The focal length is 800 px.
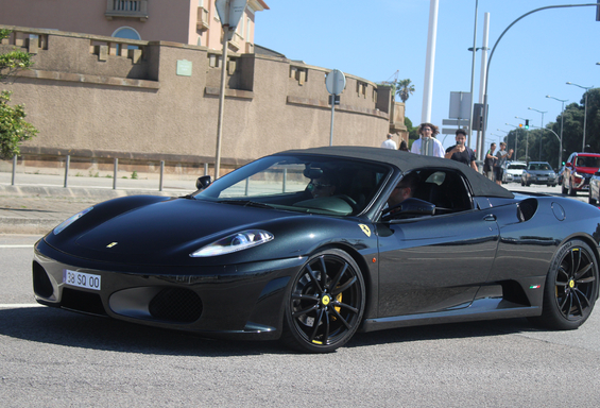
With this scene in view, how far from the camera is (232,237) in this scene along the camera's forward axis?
14.8 ft

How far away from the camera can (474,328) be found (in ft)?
20.1

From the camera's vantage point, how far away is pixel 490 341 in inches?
223

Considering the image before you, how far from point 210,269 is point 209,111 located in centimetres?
2386

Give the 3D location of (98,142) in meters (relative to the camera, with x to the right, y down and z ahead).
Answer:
(-6.58, -1.99, 26.23)

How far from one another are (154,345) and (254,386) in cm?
91

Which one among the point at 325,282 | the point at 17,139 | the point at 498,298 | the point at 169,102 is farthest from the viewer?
the point at 169,102

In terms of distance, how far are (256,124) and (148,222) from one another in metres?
24.0

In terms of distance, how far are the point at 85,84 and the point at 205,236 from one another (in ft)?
74.7

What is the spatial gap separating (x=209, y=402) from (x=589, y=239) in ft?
12.6

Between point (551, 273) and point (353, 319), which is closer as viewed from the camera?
point (353, 319)

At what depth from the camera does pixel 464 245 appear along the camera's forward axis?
17.8 feet

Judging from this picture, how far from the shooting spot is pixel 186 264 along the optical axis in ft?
14.3

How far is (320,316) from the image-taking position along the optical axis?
15.4ft

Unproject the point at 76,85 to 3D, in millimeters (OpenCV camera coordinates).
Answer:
(-7191, -3818, 25954)

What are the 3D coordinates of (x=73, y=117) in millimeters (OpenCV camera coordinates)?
(-7302, -2794, 25988)

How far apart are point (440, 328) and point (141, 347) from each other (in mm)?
2413

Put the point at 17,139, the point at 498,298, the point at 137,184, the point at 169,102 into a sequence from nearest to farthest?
the point at 498,298 < the point at 17,139 < the point at 137,184 < the point at 169,102

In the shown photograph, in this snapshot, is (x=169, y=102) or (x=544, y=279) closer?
(x=544, y=279)

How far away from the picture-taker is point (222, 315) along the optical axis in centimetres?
434

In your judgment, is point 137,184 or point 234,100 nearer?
point 137,184

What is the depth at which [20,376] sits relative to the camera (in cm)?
387

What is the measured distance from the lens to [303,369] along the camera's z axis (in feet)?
14.4
